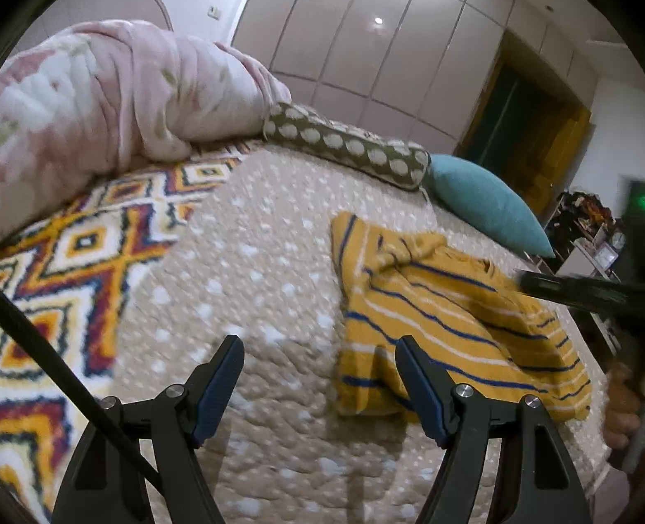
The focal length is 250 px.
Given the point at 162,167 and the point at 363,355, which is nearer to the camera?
the point at 363,355

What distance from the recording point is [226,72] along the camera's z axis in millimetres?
346

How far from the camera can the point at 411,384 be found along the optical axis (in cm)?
8.9

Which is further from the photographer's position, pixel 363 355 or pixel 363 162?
pixel 363 162

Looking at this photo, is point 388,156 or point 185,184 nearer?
point 185,184

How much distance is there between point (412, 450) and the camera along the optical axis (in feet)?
0.436

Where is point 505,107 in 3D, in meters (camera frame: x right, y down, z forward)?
(2.304, -1.985, 2.146)

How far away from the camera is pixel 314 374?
16.6 centimetres

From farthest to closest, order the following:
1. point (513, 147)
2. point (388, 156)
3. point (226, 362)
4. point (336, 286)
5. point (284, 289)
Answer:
point (513, 147), point (388, 156), point (336, 286), point (284, 289), point (226, 362)

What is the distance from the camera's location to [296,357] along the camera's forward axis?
171 mm

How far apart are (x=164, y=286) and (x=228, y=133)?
1.464ft

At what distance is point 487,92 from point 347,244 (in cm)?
281.6

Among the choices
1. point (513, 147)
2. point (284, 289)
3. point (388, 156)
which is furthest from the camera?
point (513, 147)

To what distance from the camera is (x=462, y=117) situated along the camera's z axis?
1.701m

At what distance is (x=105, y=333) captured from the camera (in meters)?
0.129

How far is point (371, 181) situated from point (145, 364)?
1.824 feet

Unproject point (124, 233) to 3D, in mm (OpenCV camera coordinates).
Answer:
(-206, -32, 206)

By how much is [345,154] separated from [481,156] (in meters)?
3.084

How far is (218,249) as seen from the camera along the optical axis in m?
0.228

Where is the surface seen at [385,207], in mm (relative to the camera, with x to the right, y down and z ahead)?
(118, -105, 466)

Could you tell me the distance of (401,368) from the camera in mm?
101

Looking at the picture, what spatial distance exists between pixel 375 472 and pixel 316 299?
0.150 metres

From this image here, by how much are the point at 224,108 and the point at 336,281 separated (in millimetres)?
395
